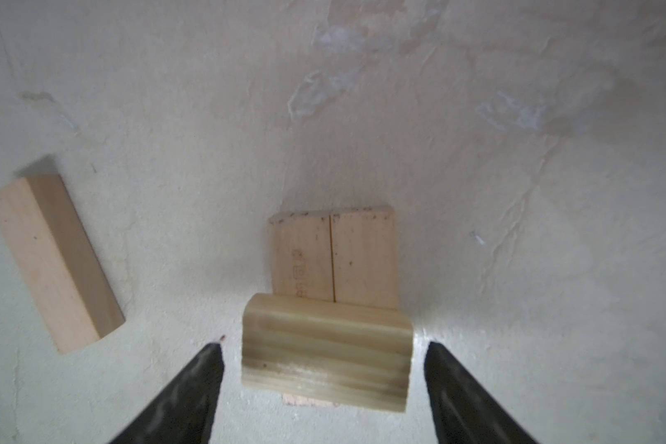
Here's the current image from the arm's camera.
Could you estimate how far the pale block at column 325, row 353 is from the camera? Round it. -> approximately 4 in
